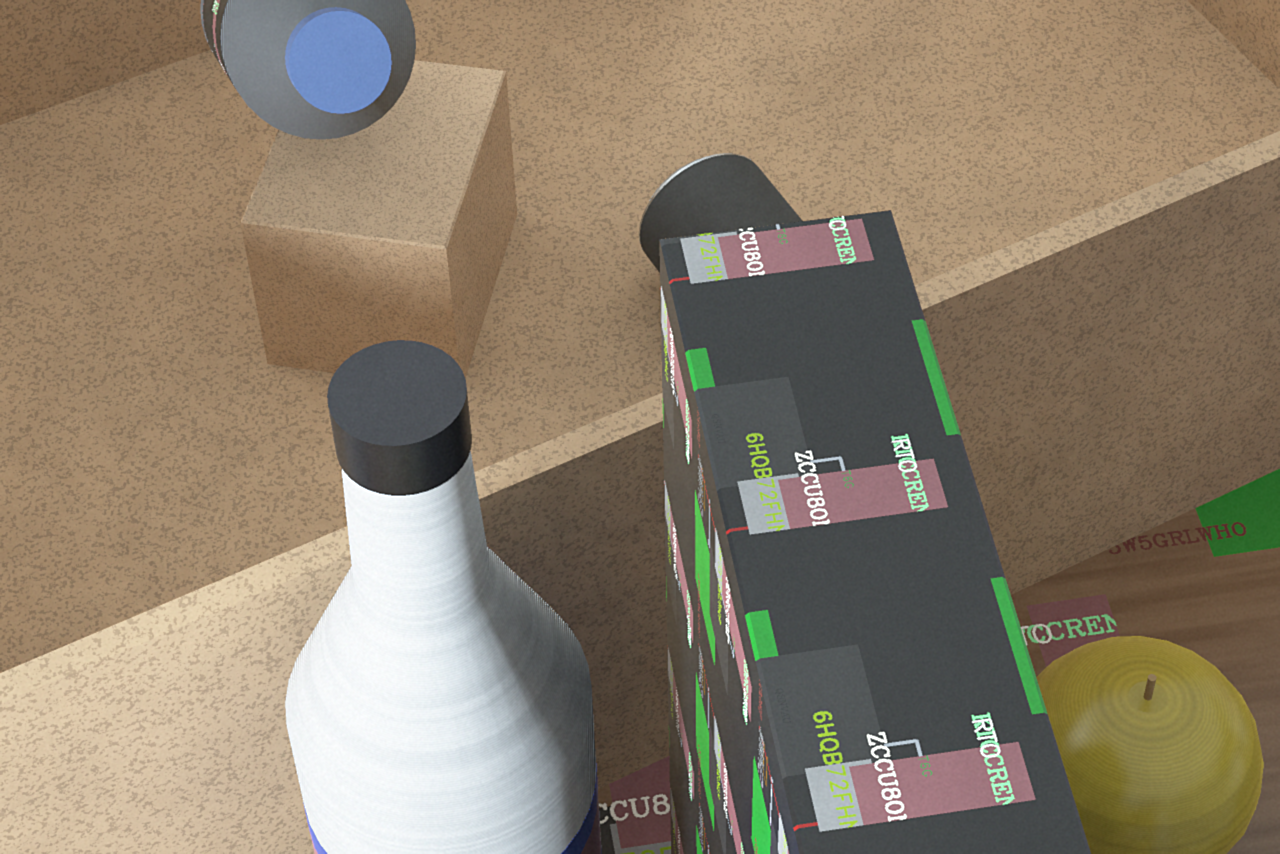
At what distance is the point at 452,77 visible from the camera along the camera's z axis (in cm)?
95.4

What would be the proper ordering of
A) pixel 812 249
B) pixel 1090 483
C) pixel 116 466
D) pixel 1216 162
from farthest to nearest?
pixel 116 466 > pixel 1090 483 > pixel 1216 162 > pixel 812 249

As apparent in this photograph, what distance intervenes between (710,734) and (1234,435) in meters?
0.330

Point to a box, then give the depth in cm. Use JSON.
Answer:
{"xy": [386, 225], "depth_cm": 90.6}

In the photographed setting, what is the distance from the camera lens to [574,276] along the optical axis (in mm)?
993

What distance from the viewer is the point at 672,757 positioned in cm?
75.3

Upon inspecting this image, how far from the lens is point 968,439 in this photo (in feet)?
2.669

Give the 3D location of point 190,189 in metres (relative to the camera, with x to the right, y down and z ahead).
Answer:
(-0.176, -0.093, 1.027)

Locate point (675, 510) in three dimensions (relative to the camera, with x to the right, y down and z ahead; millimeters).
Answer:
(9, 21, 646)

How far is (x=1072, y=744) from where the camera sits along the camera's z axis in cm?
78.1

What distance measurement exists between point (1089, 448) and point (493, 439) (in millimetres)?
218

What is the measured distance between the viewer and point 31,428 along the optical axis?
0.949 meters

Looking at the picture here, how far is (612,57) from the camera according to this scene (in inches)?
42.17

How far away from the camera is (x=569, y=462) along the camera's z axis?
28.32 inches

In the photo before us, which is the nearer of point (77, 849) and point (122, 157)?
point (77, 849)

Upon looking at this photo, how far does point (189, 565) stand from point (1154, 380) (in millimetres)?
334

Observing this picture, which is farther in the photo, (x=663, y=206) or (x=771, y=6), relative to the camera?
(x=771, y=6)

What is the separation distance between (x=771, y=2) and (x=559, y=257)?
0.552 ft
